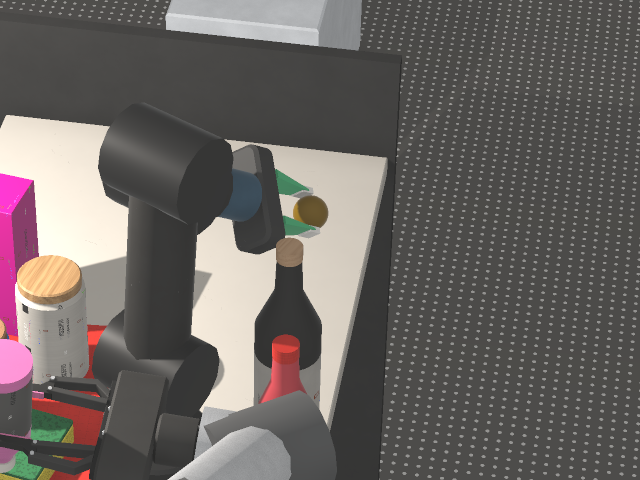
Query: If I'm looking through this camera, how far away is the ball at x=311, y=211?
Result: 2.86 m
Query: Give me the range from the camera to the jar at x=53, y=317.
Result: 2.80 m
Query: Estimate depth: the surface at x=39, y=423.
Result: 2.78 m
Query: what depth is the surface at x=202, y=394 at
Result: 2.71 m
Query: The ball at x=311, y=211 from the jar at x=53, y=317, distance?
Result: 0.33 m
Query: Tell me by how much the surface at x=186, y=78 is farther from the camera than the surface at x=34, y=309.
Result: 0.42 m
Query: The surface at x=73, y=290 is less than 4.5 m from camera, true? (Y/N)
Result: Y
